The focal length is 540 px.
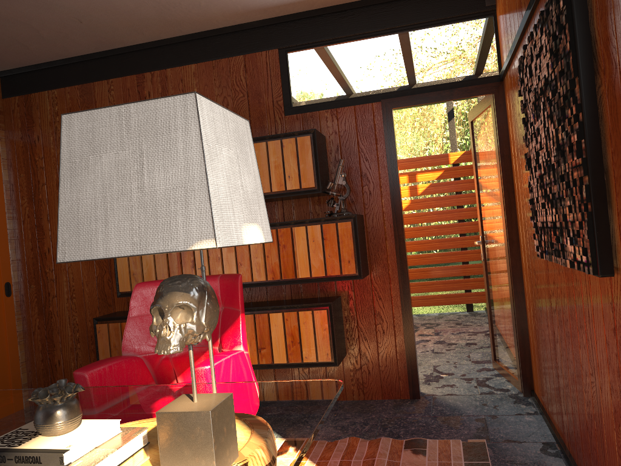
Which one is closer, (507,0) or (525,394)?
(507,0)

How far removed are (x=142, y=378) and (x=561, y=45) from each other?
211 cm

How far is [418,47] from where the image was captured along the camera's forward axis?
3422 mm

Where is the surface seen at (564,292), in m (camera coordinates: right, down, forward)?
(1.02, 0.24, 2.16)

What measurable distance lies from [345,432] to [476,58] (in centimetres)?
237

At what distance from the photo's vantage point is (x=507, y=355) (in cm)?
362

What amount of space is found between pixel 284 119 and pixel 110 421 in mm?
2645

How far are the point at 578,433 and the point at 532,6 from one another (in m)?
1.73

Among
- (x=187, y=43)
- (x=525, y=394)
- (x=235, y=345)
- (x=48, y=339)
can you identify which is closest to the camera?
(x=235, y=345)

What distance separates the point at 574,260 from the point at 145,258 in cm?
264

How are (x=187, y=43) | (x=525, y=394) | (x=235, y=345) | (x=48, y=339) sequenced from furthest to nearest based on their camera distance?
(x=48, y=339)
(x=187, y=43)
(x=525, y=394)
(x=235, y=345)

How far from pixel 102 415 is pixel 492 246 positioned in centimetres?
288

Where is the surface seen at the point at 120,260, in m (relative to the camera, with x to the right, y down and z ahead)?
(-1.25, 0.18, 3.55)

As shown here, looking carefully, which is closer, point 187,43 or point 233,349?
point 233,349

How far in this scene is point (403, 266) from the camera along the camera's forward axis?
3434 mm

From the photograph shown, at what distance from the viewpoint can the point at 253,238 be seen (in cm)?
109

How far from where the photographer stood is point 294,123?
3.59 metres

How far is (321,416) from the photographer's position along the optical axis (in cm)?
138

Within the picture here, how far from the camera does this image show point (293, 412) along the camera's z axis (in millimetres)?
1429

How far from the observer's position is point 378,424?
3.05 metres

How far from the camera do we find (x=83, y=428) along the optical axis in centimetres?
125

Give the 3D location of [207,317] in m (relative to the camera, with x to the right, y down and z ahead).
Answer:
(-0.21, 0.17, 1.09)

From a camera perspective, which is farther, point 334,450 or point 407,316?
point 407,316
